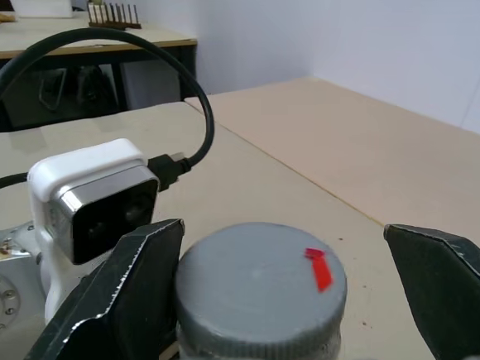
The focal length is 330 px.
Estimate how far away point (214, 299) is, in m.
0.079
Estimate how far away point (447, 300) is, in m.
0.072
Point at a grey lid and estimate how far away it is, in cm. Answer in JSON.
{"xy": [251, 301], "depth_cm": 7.9}
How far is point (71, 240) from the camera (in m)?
0.119
